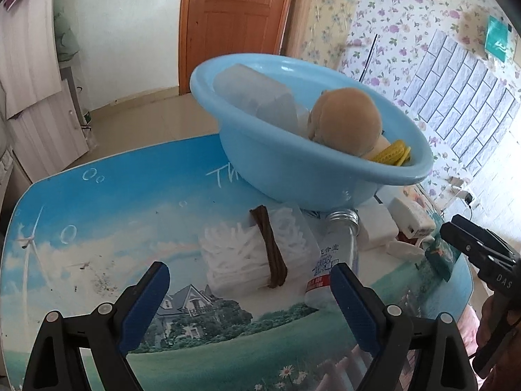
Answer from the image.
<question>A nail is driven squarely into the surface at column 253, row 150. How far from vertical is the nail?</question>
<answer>73 degrees</answer>
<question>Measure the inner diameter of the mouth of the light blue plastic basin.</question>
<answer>0.241 m</answer>
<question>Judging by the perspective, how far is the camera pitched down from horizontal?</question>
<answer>48 degrees</answer>
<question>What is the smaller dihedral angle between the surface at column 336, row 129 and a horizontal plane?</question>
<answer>65 degrees</answer>
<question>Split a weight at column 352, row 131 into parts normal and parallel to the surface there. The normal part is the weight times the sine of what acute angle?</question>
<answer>12 degrees</answer>
